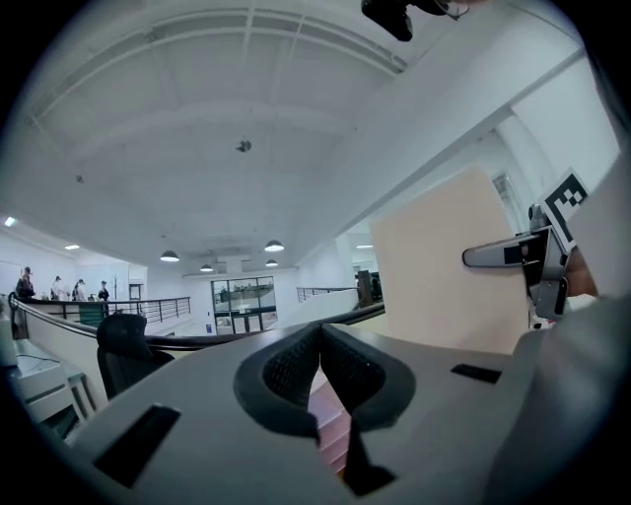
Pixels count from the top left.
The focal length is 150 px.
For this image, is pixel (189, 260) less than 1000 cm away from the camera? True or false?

true

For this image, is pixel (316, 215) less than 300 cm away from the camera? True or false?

false

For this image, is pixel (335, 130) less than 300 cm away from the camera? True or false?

true

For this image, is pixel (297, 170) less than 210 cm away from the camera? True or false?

false

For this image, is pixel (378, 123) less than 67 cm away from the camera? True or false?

false

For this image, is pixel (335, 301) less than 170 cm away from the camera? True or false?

false

